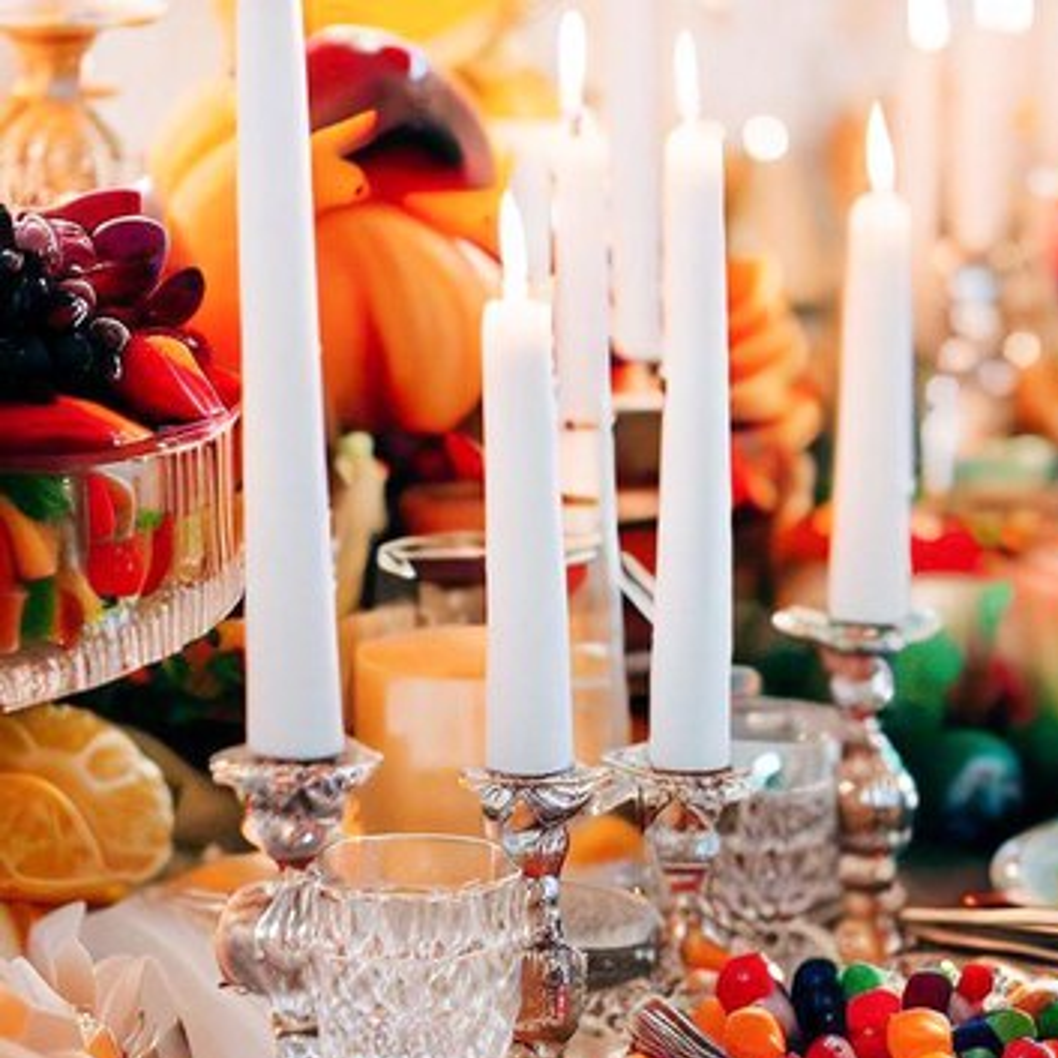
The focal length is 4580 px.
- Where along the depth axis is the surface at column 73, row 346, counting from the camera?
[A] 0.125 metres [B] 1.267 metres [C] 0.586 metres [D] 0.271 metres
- B
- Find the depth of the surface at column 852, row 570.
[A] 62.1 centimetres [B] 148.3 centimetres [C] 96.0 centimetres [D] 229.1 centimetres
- B
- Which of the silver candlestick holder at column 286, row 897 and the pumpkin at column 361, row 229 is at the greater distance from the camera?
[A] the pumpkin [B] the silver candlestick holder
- A
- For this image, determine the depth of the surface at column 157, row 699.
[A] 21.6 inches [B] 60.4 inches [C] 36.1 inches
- B
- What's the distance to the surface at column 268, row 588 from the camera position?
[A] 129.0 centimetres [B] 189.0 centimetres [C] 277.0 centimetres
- A
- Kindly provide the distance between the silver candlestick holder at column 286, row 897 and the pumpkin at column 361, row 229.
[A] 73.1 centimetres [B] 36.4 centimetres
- B
